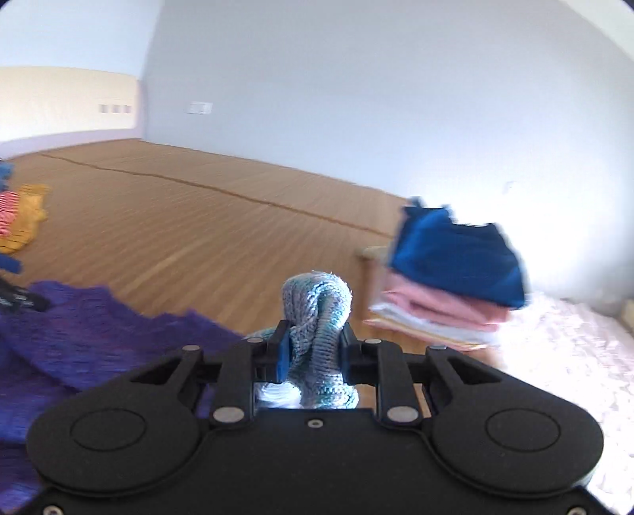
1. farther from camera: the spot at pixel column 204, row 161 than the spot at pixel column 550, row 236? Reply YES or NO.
NO
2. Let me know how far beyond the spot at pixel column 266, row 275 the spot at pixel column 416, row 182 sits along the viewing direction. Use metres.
1.2
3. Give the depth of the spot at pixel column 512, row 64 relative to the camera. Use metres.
1.2
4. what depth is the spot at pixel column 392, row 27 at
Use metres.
1.3
